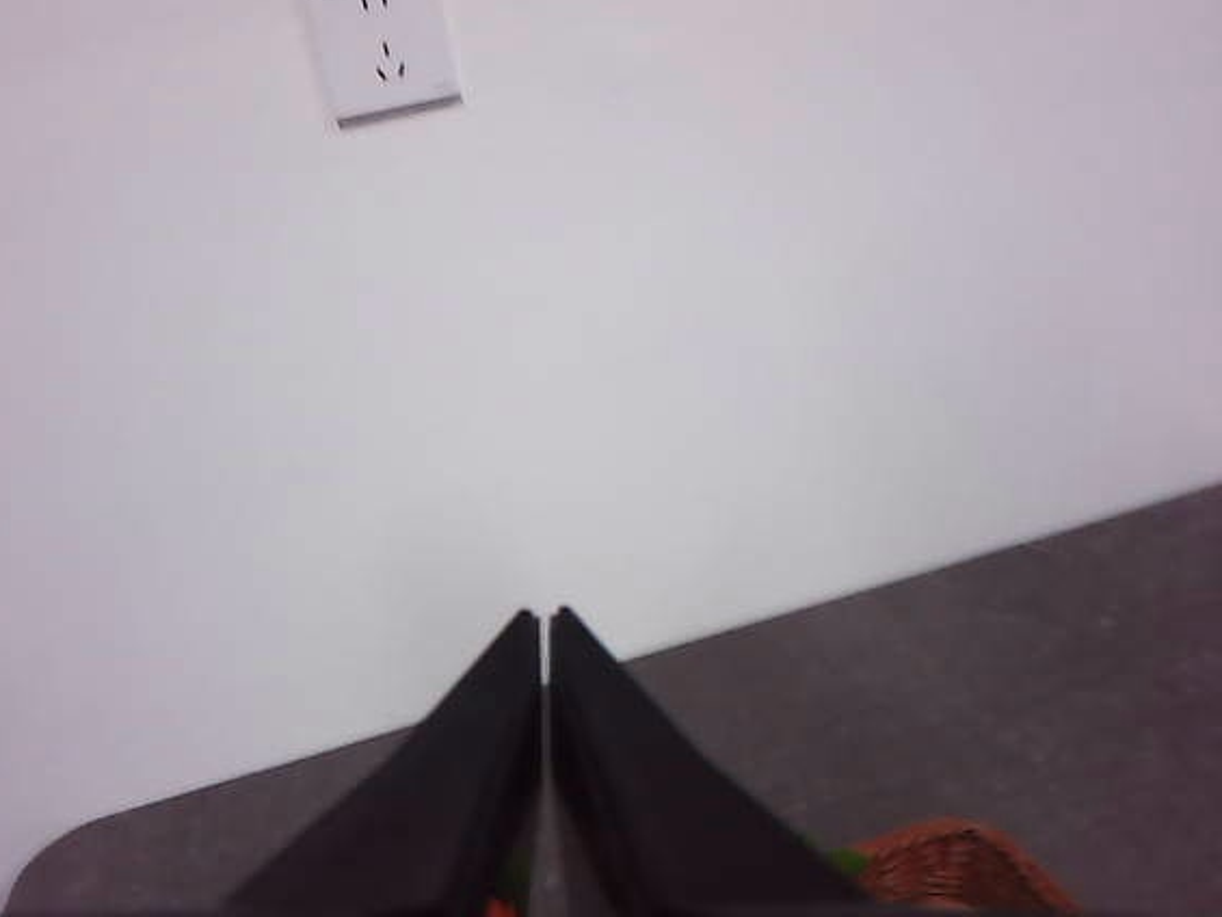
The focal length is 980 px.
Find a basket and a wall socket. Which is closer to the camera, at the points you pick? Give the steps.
Basket: pixel (954, 864), depth ≈ 51.9 cm
Wall socket: pixel (379, 20), depth ≈ 66.4 cm
Compare the depths: 51.9 < 66.4
Answer: basket
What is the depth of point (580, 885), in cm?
10.2
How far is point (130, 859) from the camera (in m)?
0.711
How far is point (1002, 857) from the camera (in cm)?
50.4
